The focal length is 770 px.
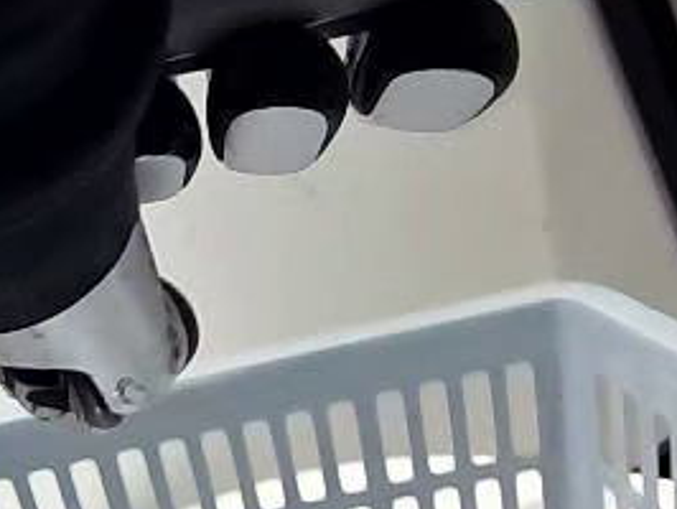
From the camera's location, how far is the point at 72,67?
0.204 ft

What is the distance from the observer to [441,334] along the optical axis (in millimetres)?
300

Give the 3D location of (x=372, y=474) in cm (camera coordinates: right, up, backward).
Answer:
(1.1, -8.2, -30.1)

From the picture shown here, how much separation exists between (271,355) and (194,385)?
0.099ft

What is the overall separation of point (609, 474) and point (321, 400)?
9.8 centimetres

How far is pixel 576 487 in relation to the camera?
1.026 feet

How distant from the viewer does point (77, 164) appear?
67 millimetres

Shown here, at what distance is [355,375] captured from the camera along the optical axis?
0.29m

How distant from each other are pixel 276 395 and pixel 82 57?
237mm

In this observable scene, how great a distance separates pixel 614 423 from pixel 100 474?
180 mm

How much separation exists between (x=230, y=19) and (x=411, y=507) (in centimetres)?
24.6

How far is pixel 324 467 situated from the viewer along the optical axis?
29.6 centimetres

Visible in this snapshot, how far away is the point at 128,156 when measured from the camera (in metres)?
0.08

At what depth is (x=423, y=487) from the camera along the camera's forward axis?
1.001 ft

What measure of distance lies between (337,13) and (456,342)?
20.1 cm

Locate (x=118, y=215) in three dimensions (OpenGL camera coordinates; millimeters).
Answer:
(-26, 5, -89)

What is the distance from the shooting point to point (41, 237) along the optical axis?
0.08 metres

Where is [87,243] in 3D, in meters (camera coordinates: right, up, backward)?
(-0.031, 0.001, -0.091)
